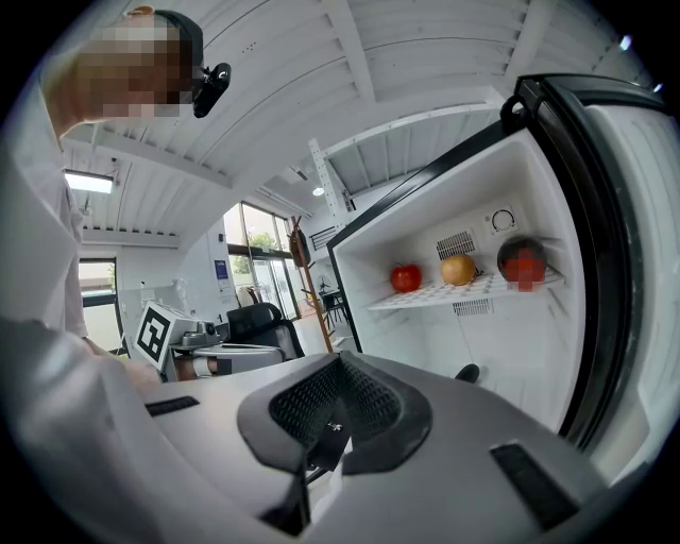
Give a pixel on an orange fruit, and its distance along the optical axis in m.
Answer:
458,269, 0.25 meters
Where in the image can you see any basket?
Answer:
not found
